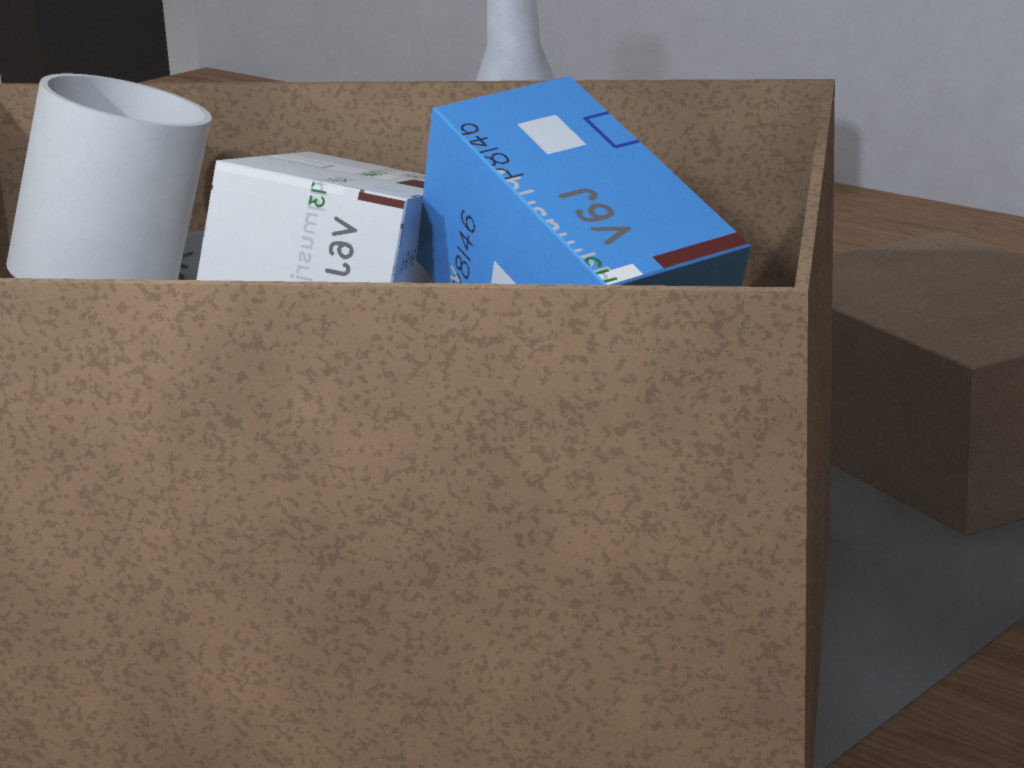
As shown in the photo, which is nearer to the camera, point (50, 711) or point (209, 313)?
point (209, 313)

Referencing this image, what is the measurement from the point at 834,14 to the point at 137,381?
0.96 m

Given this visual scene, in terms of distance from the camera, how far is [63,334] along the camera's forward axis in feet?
2.23

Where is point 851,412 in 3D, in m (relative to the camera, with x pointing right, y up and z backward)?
(0.171, -0.014, -1.035)

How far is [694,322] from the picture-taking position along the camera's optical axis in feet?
2.10

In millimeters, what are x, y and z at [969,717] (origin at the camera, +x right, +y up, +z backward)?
(182, -133, -820)

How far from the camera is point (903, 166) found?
1526mm

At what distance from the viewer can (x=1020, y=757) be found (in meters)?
0.79

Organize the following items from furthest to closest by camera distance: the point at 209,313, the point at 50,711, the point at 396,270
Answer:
the point at 396,270
the point at 50,711
the point at 209,313

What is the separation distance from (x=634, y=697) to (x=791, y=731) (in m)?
0.05

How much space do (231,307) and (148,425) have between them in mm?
53

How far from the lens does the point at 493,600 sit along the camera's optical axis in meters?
0.69

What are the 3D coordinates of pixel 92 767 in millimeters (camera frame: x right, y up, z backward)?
(-151, -138, -741)

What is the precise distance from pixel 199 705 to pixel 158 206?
223mm

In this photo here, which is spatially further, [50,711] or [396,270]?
[396,270]

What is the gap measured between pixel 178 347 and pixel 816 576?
26.4 cm

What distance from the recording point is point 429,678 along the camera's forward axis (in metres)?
0.70

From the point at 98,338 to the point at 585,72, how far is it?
1.09 m

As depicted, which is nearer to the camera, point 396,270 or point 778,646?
point 778,646

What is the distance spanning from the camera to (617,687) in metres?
0.69

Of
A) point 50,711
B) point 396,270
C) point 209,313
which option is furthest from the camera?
point 396,270

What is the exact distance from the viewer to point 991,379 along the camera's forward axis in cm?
95.1

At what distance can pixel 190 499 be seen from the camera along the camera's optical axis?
0.69 metres
